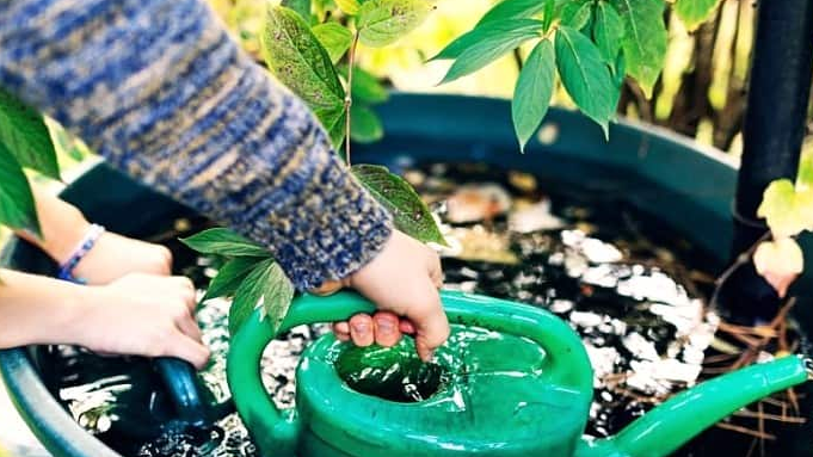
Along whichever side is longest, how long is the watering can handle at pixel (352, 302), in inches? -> 9.4in
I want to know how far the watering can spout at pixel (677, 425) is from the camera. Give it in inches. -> 36.7in
